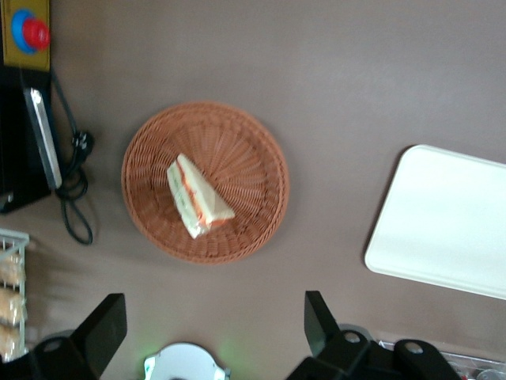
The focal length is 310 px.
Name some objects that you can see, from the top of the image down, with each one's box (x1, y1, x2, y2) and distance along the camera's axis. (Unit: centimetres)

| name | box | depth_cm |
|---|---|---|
| red emergency stop button | [22, 17, 50, 51] | 45.7 |
| brown wicker basket | [122, 102, 289, 264] | 55.2 |
| white tray | [365, 145, 506, 299] | 59.8 |
| plastic-wrapped bread | [167, 154, 235, 238] | 48.4 |
| white wire rack | [0, 229, 29, 361] | 62.3 |

